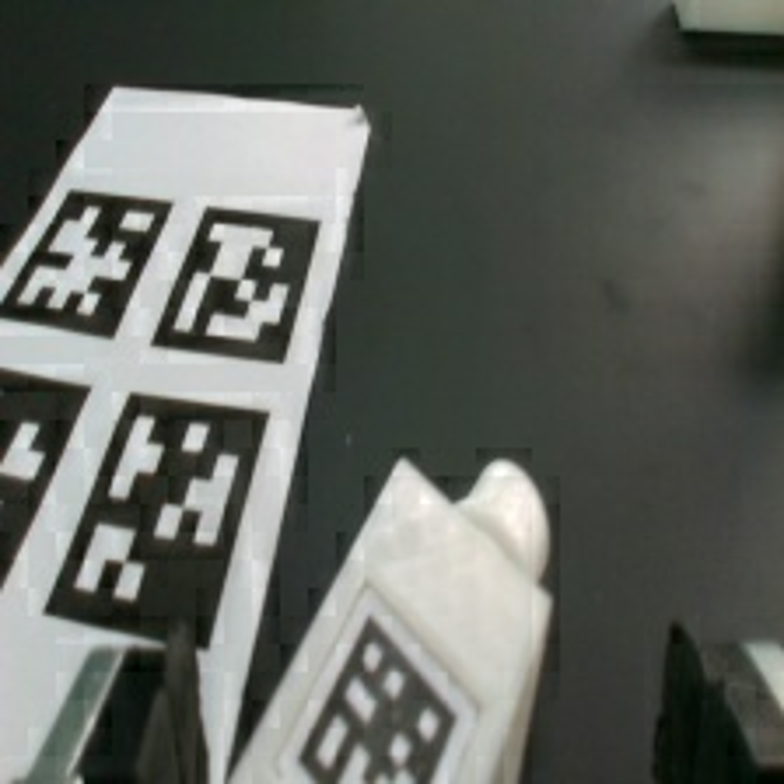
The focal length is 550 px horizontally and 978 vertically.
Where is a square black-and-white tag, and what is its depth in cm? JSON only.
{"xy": [152, 544], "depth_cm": 15.6}
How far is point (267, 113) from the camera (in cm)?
25.4
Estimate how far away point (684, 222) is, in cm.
20.7
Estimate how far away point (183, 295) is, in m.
0.202
